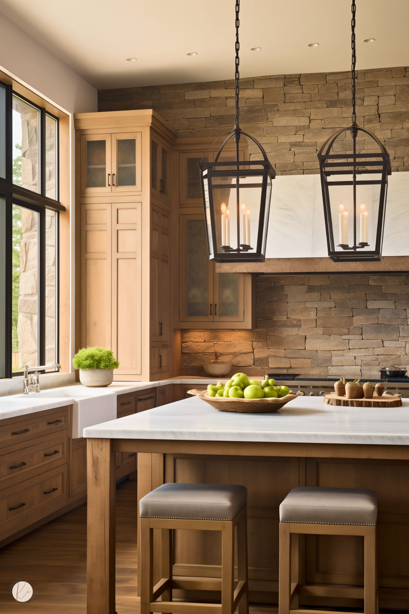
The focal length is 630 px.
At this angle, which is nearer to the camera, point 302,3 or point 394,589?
point 394,589

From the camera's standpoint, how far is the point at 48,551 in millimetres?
3568

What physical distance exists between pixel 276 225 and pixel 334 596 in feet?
11.3

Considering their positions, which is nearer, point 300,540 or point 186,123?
point 300,540

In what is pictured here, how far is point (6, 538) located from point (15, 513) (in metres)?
0.25

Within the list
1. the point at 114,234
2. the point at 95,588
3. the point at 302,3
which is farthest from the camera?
the point at 114,234

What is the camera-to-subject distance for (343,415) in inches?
105

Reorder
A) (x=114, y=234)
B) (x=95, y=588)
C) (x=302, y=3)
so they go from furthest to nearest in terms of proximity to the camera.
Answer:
(x=114, y=234), (x=302, y=3), (x=95, y=588)

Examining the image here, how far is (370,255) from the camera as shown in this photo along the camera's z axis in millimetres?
2441

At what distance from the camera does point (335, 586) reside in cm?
260

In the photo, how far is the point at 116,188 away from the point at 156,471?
320 centimetres

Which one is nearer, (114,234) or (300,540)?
(300,540)

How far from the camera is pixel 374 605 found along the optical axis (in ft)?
7.02

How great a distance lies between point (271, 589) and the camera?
8.83 ft

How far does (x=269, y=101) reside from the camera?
587cm

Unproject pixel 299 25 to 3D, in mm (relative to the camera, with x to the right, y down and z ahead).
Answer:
(727, -2150, 4816)

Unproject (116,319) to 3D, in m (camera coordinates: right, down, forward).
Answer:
(-0.76, 0.10, 5.39)

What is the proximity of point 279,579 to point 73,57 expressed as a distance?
456 cm

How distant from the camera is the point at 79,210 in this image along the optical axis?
549 cm

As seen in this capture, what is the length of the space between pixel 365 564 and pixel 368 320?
12.4 ft

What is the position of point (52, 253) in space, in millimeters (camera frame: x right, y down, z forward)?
(-1296, -457, 5383)

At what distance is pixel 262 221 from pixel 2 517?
86.5 inches

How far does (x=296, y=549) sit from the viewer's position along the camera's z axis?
258 cm
